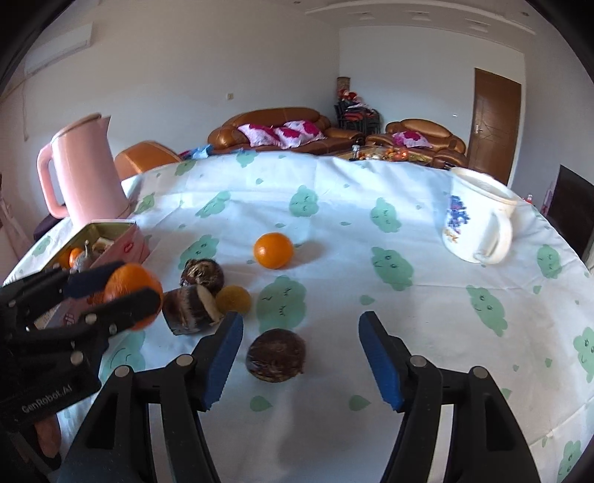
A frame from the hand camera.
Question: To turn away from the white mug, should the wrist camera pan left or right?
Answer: left

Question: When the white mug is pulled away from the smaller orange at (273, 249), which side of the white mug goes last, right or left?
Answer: left

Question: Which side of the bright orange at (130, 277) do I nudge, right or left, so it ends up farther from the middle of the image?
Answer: right

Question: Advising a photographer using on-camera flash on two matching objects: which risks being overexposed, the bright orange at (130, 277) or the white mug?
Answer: the bright orange

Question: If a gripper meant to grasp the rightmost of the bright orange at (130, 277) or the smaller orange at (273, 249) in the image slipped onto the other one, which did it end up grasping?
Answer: the bright orange

